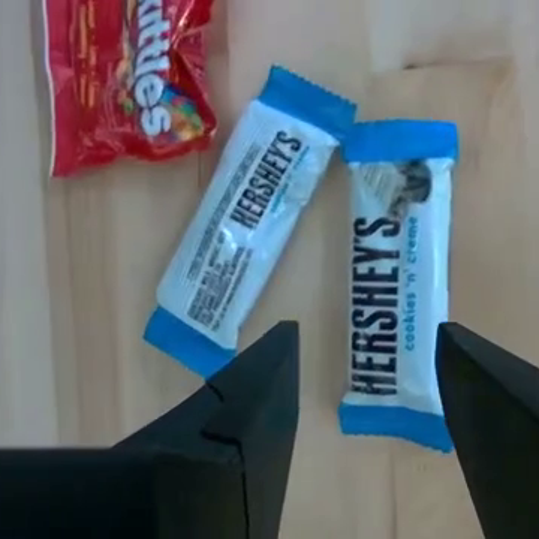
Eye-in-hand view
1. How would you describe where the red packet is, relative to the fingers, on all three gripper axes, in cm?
7.6 cm to the left; 5.6 cm up; 6.7 cm forward
